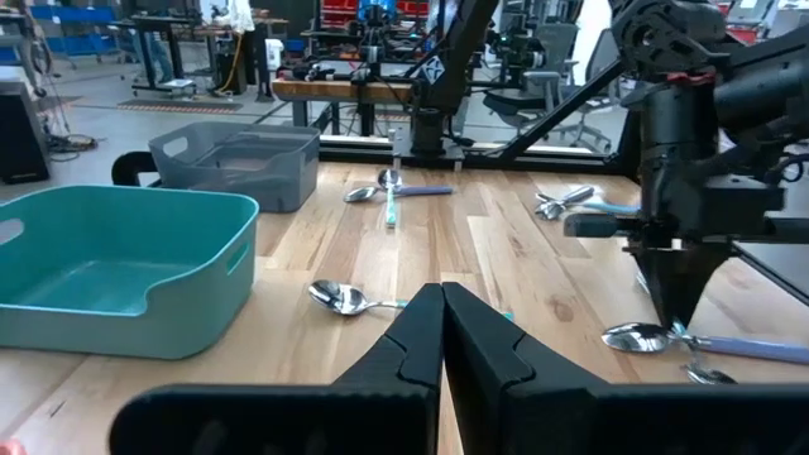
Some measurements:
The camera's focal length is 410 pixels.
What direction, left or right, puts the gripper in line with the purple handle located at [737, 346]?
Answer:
right
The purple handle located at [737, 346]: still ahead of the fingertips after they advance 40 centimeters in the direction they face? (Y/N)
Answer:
N
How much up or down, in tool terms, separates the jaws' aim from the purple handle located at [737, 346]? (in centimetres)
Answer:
down: 14.5 centimeters
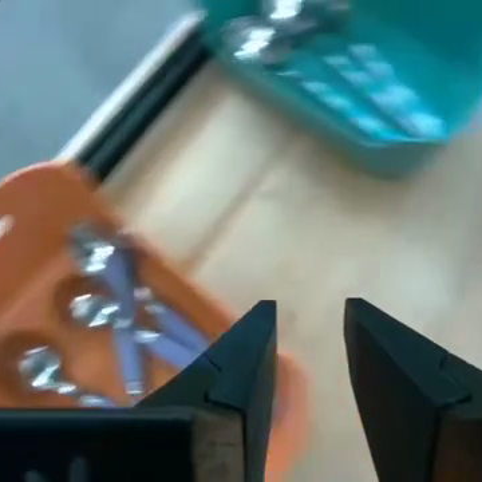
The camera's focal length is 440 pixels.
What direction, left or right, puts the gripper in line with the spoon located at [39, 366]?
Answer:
left
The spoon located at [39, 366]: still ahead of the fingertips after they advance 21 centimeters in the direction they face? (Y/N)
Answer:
N
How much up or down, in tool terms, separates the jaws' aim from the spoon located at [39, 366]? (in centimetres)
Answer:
down: 10.9 centimeters
